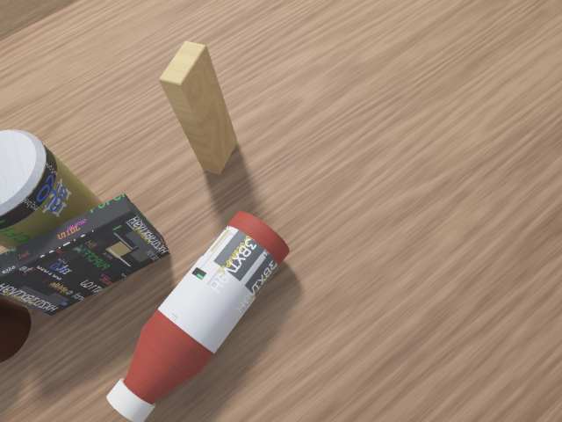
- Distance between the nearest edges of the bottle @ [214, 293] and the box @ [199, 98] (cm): 6.3
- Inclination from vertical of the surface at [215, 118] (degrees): 0
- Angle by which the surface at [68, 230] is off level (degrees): 0
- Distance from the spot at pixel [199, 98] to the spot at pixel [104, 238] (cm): 12.4
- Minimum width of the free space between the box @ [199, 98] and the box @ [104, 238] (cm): 7.5
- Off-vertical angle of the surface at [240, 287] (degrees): 43
